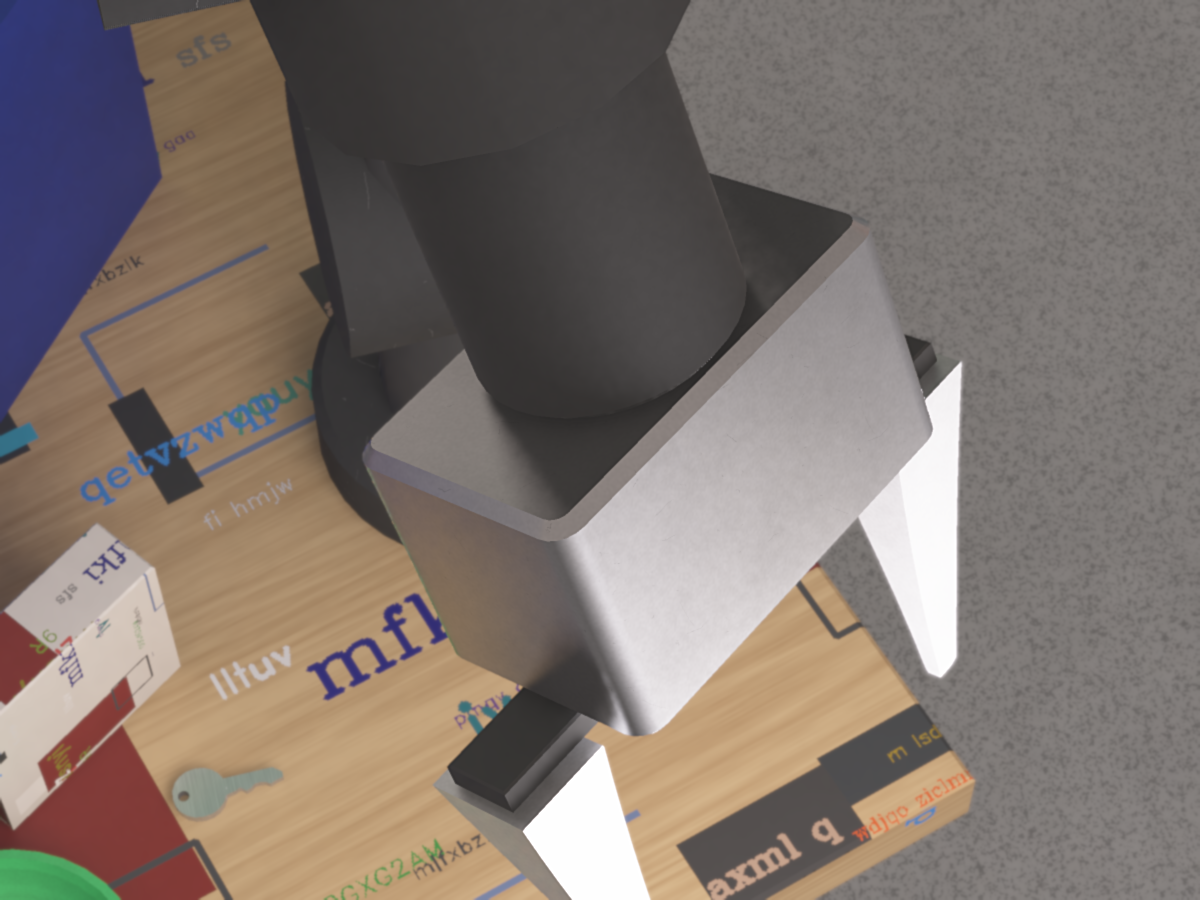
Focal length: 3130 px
In three-dimensional space, how far apart are point (1142, 828) and the key at (216, 790) in millimeters? Format: JSON
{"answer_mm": 815}
In three-dimensional space, how far apart are point (42, 82) and point (99, 45) in millimeters? Format: JSON
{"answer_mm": 39}
In three-dimensional space, how far apart are point (25, 611) and point (1118, 236) in millimeters? Format: JSON
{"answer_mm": 1080}
In three-dimensional space, how far apart are point (722, 257) and point (256, 398) in millimeters? Format: JSON
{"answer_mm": 618}
Work out how far point (25, 611) is from the camera's viewpoint. (in millimeters) Format: JSON
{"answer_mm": 1032}
i need the depth for the key at (216, 790)
(in millimeters) Format: JSON
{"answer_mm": 1075}
